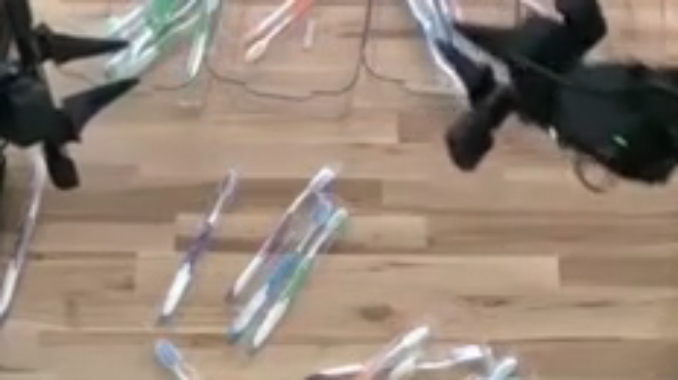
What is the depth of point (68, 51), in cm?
80.5
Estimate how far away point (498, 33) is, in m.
0.809
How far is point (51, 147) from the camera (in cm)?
83.2
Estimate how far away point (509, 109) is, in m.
0.778
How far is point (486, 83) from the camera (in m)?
0.780
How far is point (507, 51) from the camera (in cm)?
72.7
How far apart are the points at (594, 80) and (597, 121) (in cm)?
3.1
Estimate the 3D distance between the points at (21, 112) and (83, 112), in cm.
9.0
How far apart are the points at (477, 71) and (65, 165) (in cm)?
36.7
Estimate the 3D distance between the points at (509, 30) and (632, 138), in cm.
18.1
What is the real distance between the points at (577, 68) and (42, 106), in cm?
43.0
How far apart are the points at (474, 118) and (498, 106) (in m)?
0.034
